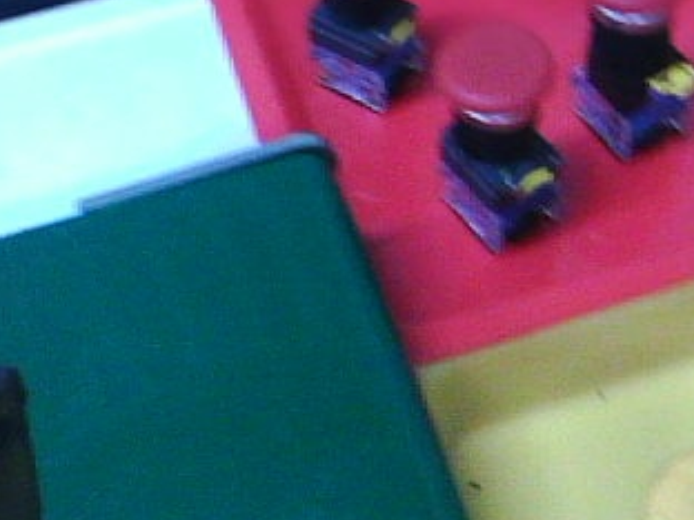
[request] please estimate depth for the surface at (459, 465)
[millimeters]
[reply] 353 millimeters
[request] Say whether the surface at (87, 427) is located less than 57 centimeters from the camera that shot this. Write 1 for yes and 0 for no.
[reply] 1
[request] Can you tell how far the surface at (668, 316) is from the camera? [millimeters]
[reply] 351 millimeters
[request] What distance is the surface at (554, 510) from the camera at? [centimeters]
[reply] 34.3 centimeters
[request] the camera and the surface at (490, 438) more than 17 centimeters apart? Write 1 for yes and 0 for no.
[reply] 1
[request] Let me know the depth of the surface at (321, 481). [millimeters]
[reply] 283 millimeters
